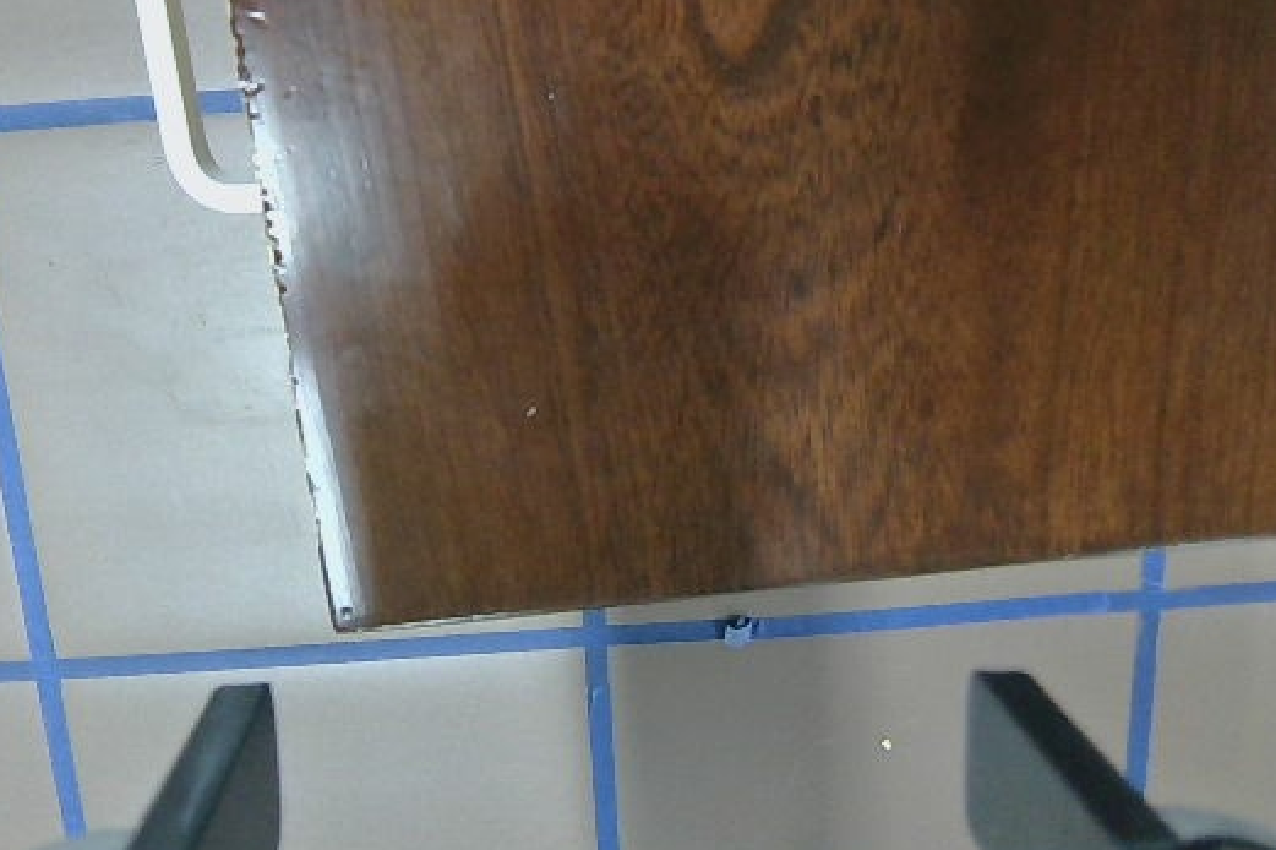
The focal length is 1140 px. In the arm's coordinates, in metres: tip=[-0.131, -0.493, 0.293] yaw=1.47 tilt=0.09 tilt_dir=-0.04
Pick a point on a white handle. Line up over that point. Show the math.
White handle: at (211, 187)
Going straight down, the gripper lands at: (582, 475)
Offset right in the image ~ -0.091 m
Offset up in the image ~ 0.060 m
Image right, in the arm's axes = (cos(yaw), sin(yaw)) = (cos(1.47), sin(1.47)) = (0.101, 0.995)
Image up, in the arm's axes = (-sin(yaw), cos(yaw)) = (-0.995, 0.101)
Move = offset right * image right + offset up * image up = -0.091 * (0.101, 0.995) + 0.060 * (-0.995, 0.101) = (-0.069, -0.084) m
Goal = tip + move = (-0.131, -0.493) + (-0.069, -0.084) = (-0.200, -0.577) m
Length of the move = sqrt((-0.069)**2 + (-0.084)**2) = 0.109 m
Lined up already (within 0.02 m)? 0.109 >= 0.02, so no
